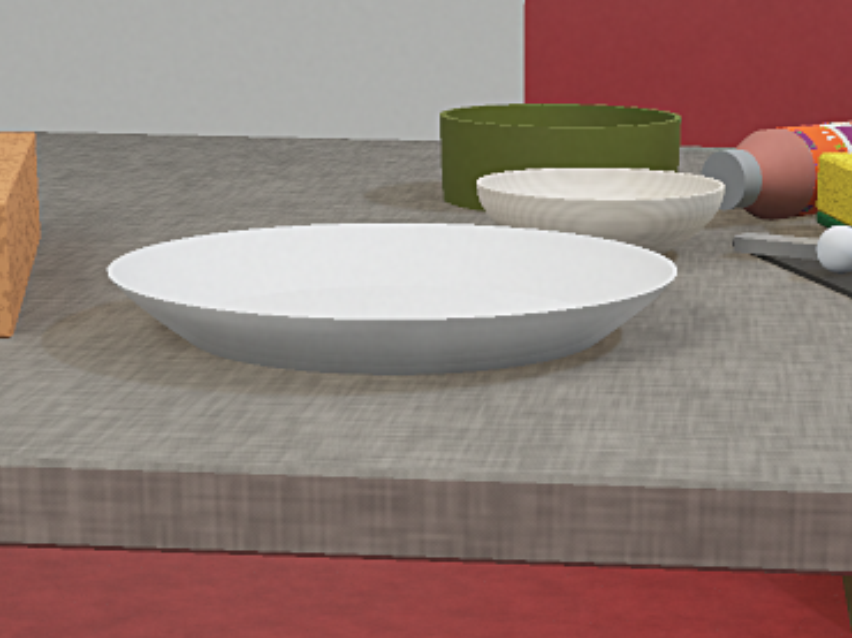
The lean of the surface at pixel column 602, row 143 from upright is 1°.
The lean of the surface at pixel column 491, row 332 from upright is 46°.
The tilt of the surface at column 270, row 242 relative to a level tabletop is 46°.
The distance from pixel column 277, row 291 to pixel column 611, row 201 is 15.5 centimetres.
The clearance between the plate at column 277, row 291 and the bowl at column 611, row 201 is 3.6 centimetres.
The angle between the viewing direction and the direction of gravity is 79°.
